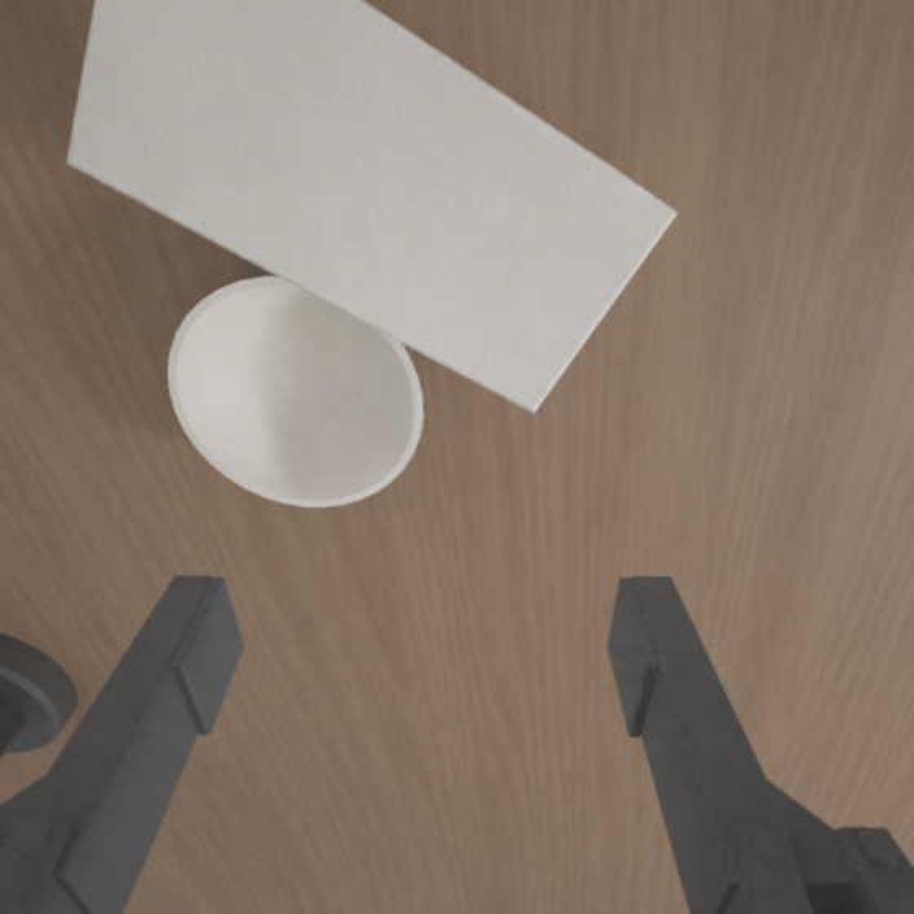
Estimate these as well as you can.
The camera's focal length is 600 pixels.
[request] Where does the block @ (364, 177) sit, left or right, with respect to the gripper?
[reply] That's left.
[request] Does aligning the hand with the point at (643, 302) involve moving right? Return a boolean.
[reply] True
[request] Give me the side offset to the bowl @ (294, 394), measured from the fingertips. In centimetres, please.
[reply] Maybe 5.9 centimetres left.
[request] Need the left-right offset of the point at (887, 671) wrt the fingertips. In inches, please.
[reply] Looks like 9.1 inches right.
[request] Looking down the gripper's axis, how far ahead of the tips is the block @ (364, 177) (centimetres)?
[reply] Approx. 4.0 centimetres.
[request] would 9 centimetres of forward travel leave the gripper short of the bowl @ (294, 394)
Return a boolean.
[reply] True
